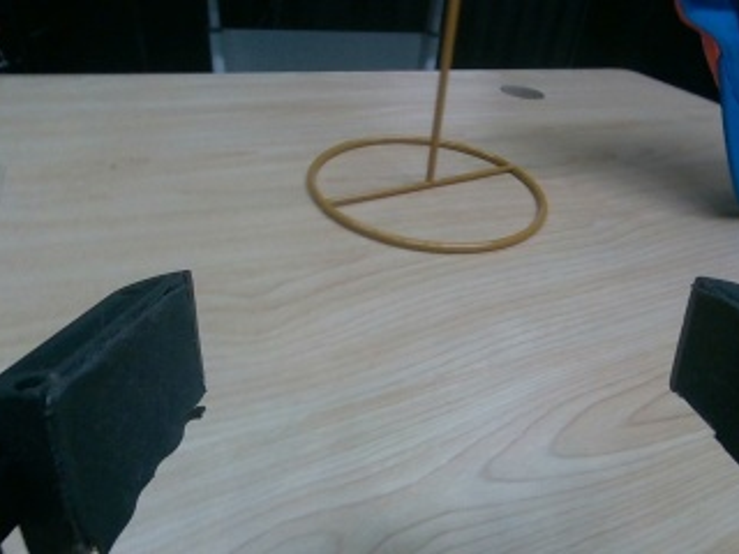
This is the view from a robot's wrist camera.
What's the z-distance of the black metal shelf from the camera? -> The camera can't see the black metal shelf from here.
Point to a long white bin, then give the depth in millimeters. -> The camera can't see the long white bin from here.
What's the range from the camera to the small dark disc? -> 552 mm
